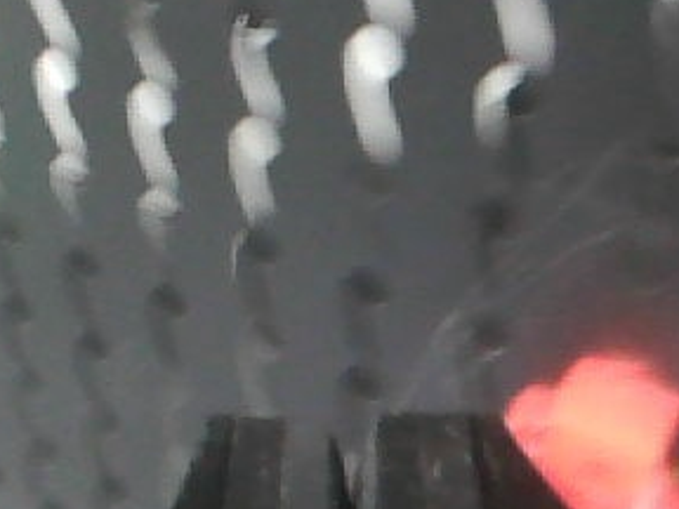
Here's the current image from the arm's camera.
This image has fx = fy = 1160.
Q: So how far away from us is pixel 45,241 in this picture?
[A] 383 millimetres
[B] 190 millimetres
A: B
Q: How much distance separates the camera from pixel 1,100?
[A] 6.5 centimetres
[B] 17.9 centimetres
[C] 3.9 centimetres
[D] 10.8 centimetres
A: B
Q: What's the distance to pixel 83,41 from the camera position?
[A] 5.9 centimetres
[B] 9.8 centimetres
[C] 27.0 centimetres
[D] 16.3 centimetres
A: D
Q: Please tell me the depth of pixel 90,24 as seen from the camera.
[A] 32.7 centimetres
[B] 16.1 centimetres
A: B
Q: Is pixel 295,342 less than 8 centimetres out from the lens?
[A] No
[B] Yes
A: A
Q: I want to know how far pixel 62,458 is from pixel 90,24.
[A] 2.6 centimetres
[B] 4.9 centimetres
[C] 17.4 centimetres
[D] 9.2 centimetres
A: D
